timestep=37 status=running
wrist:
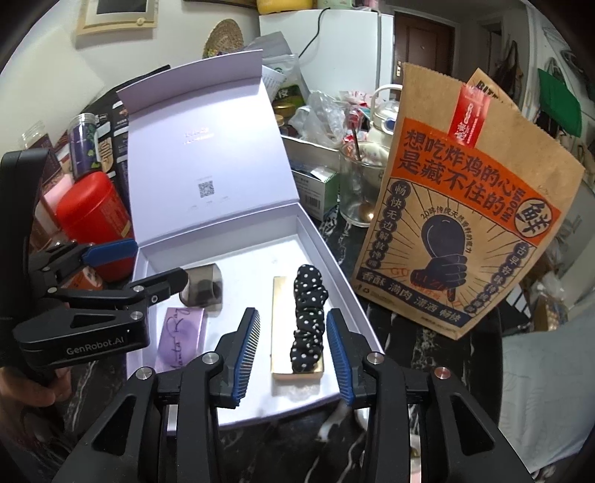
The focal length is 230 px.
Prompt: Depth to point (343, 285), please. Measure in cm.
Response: 21.1

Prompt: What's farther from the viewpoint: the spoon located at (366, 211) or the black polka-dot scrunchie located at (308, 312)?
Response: spoon

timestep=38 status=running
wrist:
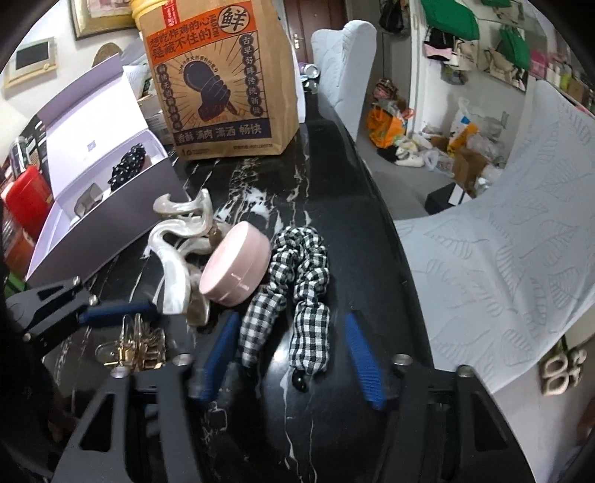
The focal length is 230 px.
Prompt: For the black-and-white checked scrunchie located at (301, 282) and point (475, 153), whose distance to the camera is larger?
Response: point (475, 153)

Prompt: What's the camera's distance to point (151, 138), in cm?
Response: 28.6

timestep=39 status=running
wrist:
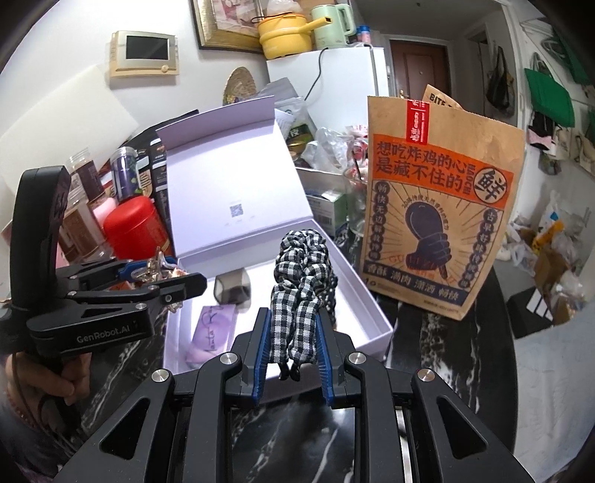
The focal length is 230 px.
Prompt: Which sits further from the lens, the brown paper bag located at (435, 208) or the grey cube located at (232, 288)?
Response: grey cube

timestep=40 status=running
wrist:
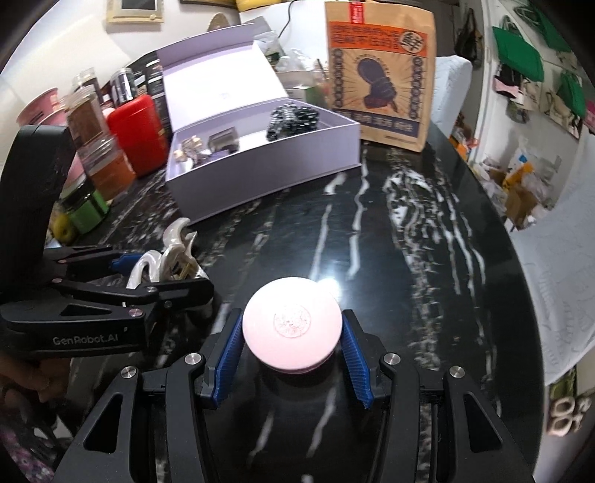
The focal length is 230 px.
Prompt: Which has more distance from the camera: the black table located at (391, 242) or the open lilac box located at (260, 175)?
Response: open lilac box

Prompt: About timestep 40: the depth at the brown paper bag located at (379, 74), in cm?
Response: 22.9

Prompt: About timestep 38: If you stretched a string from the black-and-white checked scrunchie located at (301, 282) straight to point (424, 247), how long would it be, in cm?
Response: 45.4

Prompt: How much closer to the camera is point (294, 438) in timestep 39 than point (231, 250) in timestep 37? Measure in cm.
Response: 14.2

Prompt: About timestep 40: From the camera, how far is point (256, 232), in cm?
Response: 21.0

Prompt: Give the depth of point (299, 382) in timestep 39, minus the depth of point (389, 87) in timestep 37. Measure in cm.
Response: -8.1

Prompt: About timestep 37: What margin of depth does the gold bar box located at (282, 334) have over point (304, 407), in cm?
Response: 4.8

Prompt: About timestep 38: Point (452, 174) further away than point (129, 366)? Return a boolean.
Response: true

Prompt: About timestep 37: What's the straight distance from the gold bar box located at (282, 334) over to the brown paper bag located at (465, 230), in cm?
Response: 17.4

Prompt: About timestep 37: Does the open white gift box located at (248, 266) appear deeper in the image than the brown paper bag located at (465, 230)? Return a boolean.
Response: true

